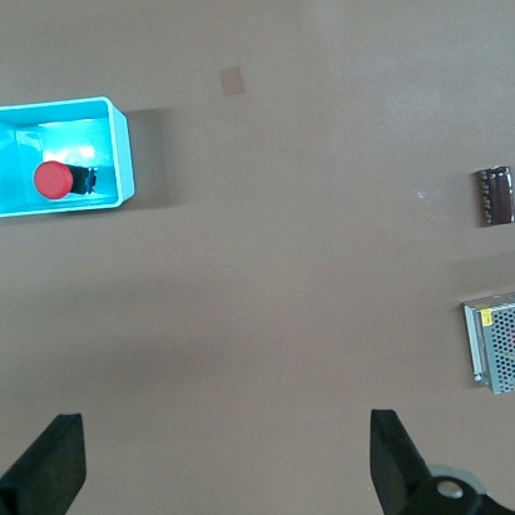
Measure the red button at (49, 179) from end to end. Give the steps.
True size ≈ 3.7 cm
Endpoints: (34, 179), (72, 179)
Apparent size = 72 − 34 = 38 px
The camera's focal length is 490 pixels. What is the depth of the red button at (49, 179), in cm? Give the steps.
Distance = focal length × true size ÷ apparent size = 490 × 3.7 ÷ 38 = 47.7 cm
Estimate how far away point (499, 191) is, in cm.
52.6
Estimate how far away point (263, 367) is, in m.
0.579
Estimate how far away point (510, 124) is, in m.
0.535
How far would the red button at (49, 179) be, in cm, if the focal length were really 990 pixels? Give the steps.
Distance = focal length × true size ÷ apparent size = 990 × 3.7 ÷ 38 = 96.4 cm
